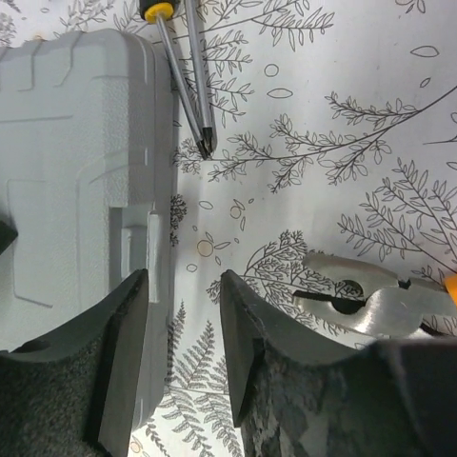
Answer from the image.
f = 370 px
Query: From the wrist camera's view, if the gripper slides left, is it moving toward or away from the pliers at [394, 305]?
Result: Away from.
Query: Which way should the camera pan to bring the grey case at [69, 123] to the centre of the view, left or right?
Result: Left.
Query: Hooking the grey case at [69, 123] and towing it leftward across the picture would take it which way, away from the centre or toward the centre?
Result: Away from the centre.
